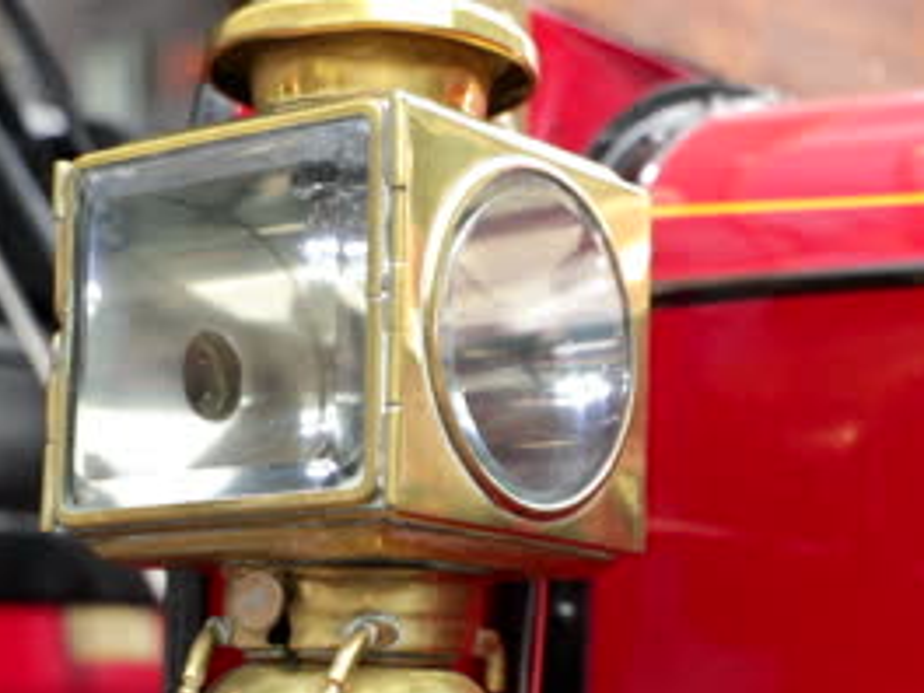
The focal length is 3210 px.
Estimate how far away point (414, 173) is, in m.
0.84
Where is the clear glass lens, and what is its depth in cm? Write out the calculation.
Pixel: (222, 320)
Opposite edges: (162, 502), (285, 131)
Apparent span = √((285 - 162)² + (502 - 131)²) = 391 px
Physical span ≈ 10.9 cm
Distance = focal length · physical span / apparent span = 3210 · 10.9 / 391 = 89.5 cm
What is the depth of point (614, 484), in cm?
90.6
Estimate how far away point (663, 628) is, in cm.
100.9
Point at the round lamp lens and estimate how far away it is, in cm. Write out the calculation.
Pixel: (533, 344)
Opposite edges: (523, 173), (547, 509)
Apparent span = √((547 - 523)² + (509 - 173)²) = 337 px
Physical span ≈ 9.4 cm
Distance = focal length · physical span / apparent span = 3210 · 9.4 / 337 = 89.5 cm
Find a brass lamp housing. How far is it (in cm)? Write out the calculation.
Pixel: (400, 372)
Opposite edges: (106, 554), (638, 190)
Apparent span = √((638 - 106)² + (554 - 190)²) = 645 px
Physical span ≈ 17.1 cm
Distance = focal length · physical span / apparent span = 3210 · 17.1 / 645 = 85.1 cm
